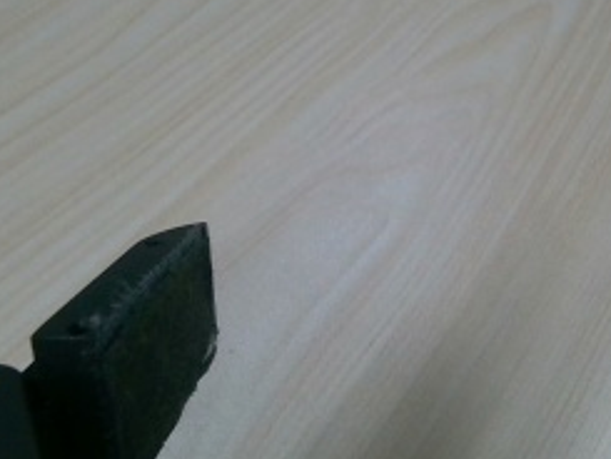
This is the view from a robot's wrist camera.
Which lies at a shorter distance from the camera: the point at x=140, y=6 or the point at x=270, y=185? Tell me briefly.
The point at x=270, y=185, I think.
Is the point at x=58, y=343 farther from the camera than the point at x=432, y=168, or is it the other way around? Tell me briefly.
The point at x=432, y=168 is deeper.
what depth is the point at x=482, y=422 at
A rough figure will do. Tell me briefly.
0.14 metres or so.
What's the range from the camera to the point at x=352, y=185? A rough figure will do. Tell me briefly.
0.18 metres, roughly.
Report the depth value at the point at x=472, y=278. A rough figure will do. Tell me briefly.
Looks like 0.16 metres.
